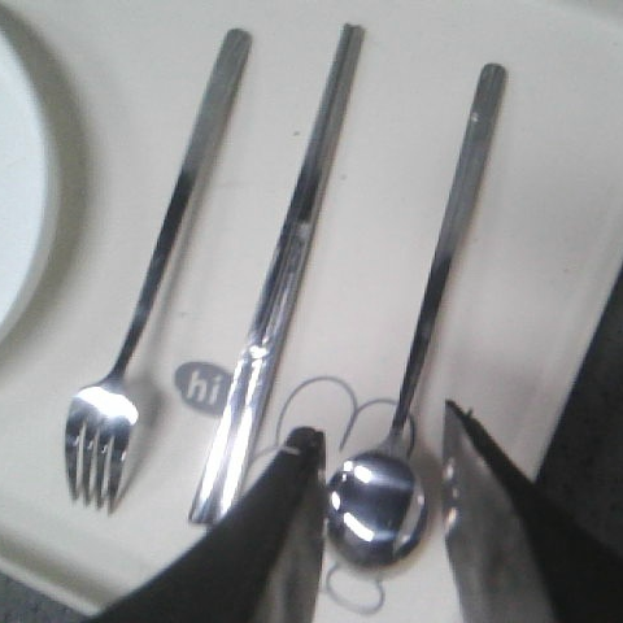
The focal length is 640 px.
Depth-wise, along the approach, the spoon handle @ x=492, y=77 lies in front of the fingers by 0.144 metres.
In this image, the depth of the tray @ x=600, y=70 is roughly 0.225 metres.
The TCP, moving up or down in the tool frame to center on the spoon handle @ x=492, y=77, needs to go 0.064 metres up.
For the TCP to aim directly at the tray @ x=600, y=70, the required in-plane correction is 0.075 metres right and 0.066 metres up.
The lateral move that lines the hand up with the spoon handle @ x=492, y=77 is 0.038 metres right.
